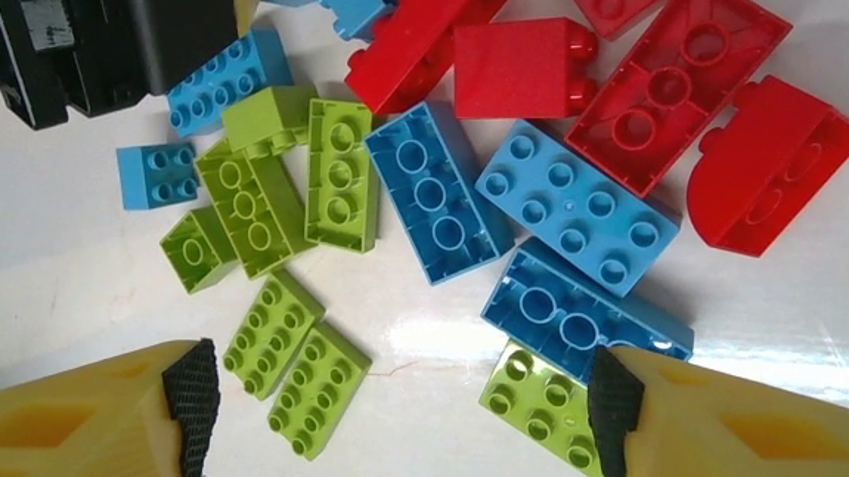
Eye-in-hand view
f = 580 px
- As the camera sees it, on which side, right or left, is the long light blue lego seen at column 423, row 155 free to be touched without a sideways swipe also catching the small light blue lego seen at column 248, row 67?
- Right
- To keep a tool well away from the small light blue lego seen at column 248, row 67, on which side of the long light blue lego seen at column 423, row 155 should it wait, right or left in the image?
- Right
